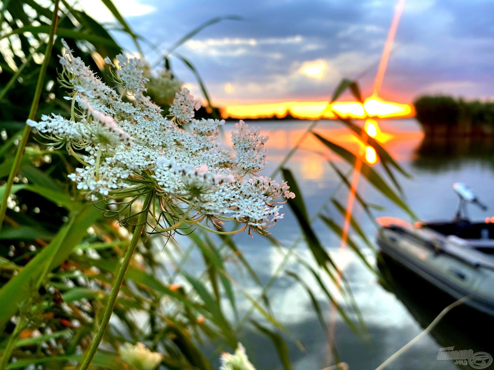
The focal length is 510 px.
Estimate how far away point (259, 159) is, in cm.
19.8
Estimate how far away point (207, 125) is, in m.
0.206
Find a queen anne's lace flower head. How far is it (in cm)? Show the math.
Location: (159, 149)
Opposite edges: (61, 82), (280, 209)
Size in the image = sqrt((280 - 61)^2 + (209 - 82)^2) = 253 px
True size: about 9.0 cm
Depth = focal length * true size / size in the image = 510 * 9.0 / 253 = 18.1 cm
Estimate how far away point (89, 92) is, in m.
0.178
